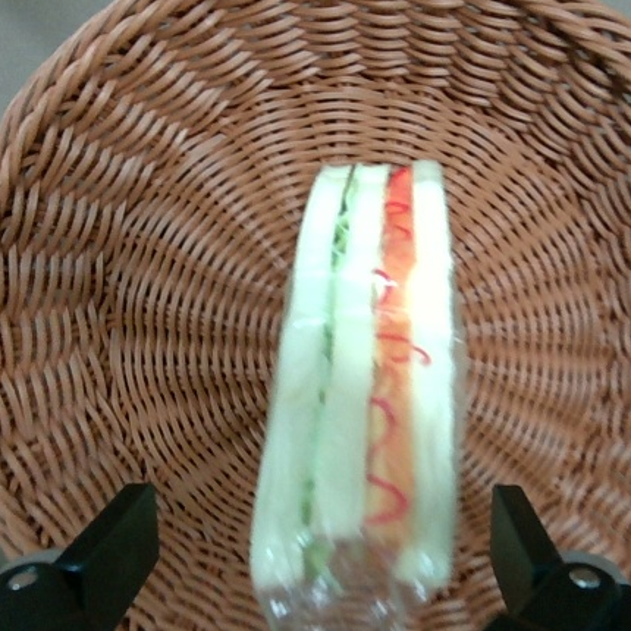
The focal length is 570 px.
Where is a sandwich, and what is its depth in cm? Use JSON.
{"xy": [367, 394], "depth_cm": 15.2}
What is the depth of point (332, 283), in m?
0.17
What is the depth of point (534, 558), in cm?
11.4
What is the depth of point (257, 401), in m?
0.24
